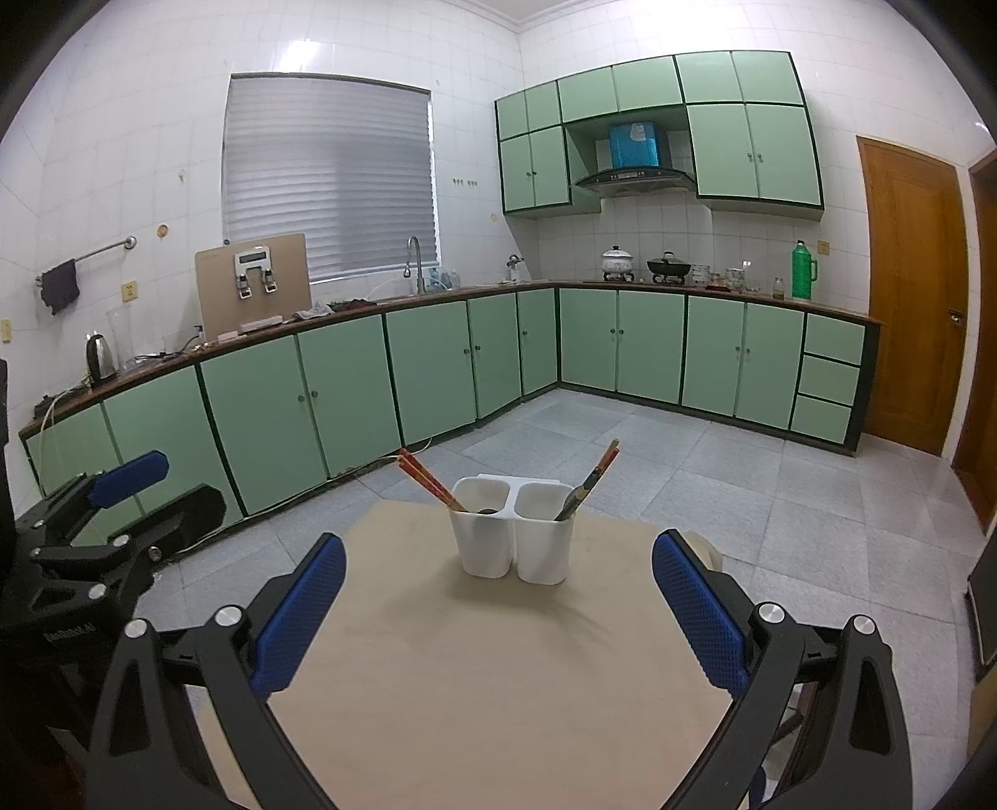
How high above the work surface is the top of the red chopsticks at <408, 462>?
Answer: Its top is 20 cm up.
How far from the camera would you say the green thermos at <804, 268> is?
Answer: Close to 142 cm.
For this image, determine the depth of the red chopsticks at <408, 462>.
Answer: It's about 38 cm away.
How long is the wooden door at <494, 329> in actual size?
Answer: That's around 67 cm.
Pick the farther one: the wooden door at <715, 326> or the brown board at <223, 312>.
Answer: My answer is the wooden door.
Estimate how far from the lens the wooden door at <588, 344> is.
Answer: 256 cm from the camera.
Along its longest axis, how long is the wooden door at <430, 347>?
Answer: around 68 cm
